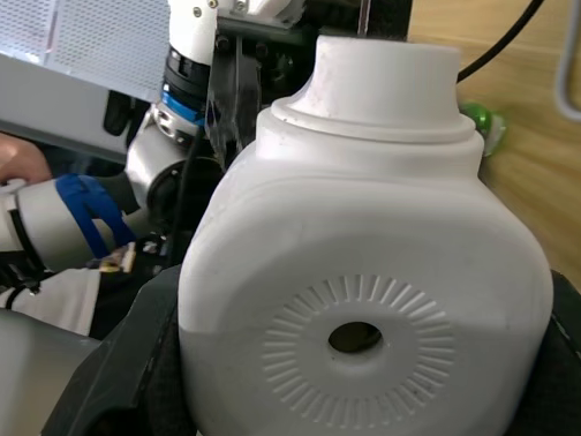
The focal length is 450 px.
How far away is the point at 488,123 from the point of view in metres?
0.378

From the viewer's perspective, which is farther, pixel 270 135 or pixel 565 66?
pixel 565 66

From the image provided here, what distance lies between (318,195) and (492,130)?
369 mm

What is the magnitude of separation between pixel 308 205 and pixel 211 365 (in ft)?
0.100

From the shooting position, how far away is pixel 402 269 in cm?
6.4

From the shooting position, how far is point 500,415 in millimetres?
73

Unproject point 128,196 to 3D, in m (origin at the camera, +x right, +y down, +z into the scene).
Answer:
(-0.117, -0.015, 0.327)

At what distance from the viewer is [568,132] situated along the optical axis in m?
0.328

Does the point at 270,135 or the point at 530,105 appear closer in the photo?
the point at 270,135

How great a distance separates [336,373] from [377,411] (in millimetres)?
10

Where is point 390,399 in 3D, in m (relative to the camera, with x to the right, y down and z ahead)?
(0.017, 0.030, 0.074)

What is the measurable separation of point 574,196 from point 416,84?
0.310m

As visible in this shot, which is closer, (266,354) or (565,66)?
(266,354)

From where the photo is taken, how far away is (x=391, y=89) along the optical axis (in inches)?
2.44

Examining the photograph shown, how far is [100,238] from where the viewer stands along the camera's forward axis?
0.323 m

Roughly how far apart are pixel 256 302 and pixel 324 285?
0.010 meters

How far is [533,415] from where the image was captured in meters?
0.072

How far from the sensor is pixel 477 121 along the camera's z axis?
379mm

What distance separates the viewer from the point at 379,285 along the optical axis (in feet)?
0.217

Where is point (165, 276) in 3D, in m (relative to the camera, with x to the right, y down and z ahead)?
(-0.024, 0.011, 0.085)
